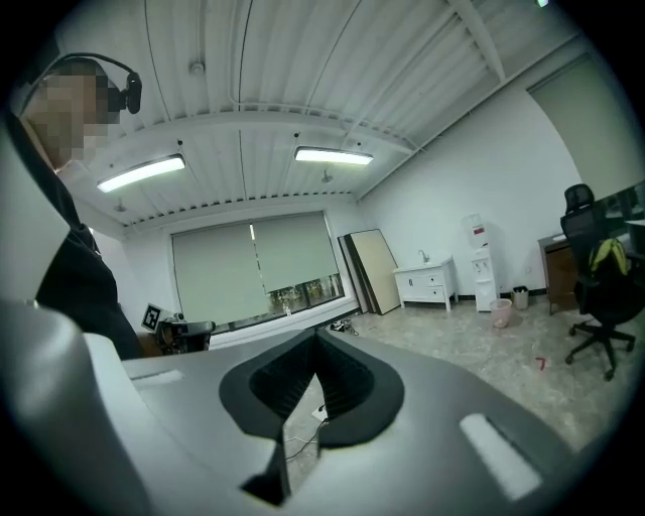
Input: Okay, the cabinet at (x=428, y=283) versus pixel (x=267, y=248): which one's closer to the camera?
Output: The cabinet at (x=428, y=283).
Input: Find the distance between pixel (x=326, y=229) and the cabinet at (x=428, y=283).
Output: 256cm.
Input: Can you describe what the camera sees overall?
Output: A fisheye view shows a mostly bare room with white walls, a ribbed white ceiling and a grey floor, with parts of a grey and black device close to the camera. A person wearing a headset stands at the left, with their face blurred out. Along the far side are a window, a white sink unit and a water dispenser, with a black office chair at the right.
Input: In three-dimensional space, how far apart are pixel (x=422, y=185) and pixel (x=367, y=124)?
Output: 153cm.
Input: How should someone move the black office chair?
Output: Hold the backrest and roll it gently.
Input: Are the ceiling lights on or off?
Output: The ceiling lights are on.
